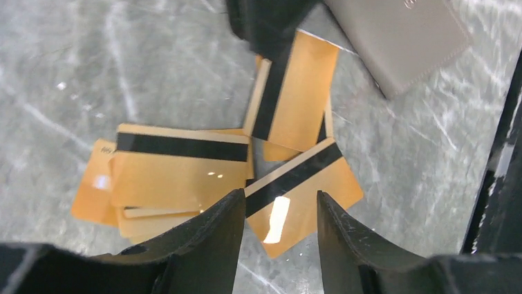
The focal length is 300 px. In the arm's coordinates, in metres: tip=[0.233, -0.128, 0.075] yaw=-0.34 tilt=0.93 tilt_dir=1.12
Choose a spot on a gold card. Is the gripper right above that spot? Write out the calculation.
Gold card: pixel (281, 206)
Spot straight below the gripper: (270, 190)
Error right in the image: about 0.008 m
Error up in the image: about -0.012 m
Image right, in the arm's axes = (cos(yaw), sin(yaw)) = (cos(-0.34), sin(-0.34)) = (0.943, -0.333)
Image up, in the arm's axes = (-sin(yaw), cos(yaw)) = (0.333, 0.943)
Move = error right * image right + error up * image up = 0.008 * (0.943, -0.333) + (-0.012) * (0.333, 0.943) = (0.004, -0.014) m
Goal = tip + move = (0.233, -0.128) + (0.004, -0.014) = (0.237, -0.142) m
Distance to move = sqrt(0.004^2 + (-0.014)^2) = 0.015 m
Lined up (within 0.02 m)? 0.015 < 0.02, so yes
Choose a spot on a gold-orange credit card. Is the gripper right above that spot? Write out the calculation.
Gold-orange credit card: pixel (182, 167)
Spot straight below the gripper: (270, 190)
Error right in the image: about -0.059 m
Error up in the image: about 0.015 m
Image right, in the arm's axes = (cos(yaw), sin(yaw)) = (cos(-0.34), sin(-0.34)) = (0.943, -0.333)
Image up, in the arm's axes = (-sin(yaw), cos(yaw)) = (0.333, 0.943)
Move = error right * image right + error up * image up = -0.059 * (0.943, -0.333) + 0.015 * (0.333, 0.943) = (-0.051, 0.034) m
Goal = tip + move = (0.233, -0.128) + (-0.051, 0.034) = (0.182, -0.094) m
Distance to move = sqrt((-0.051)^2 + 0.034^2) = 0.061 m
Lined up (within 0.02 m)? 0.061 >= 0.02, so no
